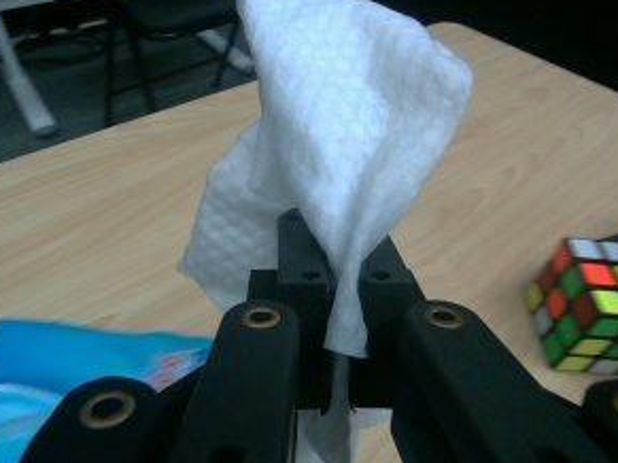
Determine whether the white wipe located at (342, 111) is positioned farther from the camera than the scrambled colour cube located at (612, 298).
Nope

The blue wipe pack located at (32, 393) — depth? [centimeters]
17.2 centimeters

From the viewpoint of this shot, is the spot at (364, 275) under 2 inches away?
Nope

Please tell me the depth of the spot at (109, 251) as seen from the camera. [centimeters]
31.3 centimeters

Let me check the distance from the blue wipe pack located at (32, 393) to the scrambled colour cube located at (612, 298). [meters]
0.277 meters

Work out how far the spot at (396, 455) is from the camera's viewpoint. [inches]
9.3 inches

